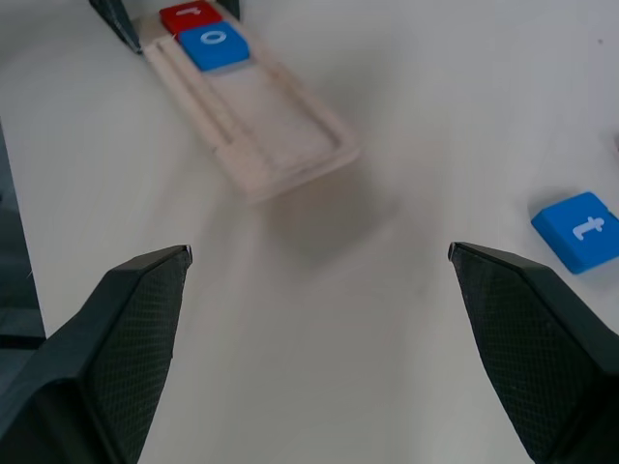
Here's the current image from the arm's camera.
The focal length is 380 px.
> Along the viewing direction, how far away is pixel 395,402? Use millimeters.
Somewhere near 134mm.
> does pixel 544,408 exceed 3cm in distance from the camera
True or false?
True.
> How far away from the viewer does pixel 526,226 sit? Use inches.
It's about 6.9in away.
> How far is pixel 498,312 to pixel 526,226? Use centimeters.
~11.4cm
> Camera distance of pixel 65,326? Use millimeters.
Depth: 62mm.
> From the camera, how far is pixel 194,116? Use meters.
0.205m.
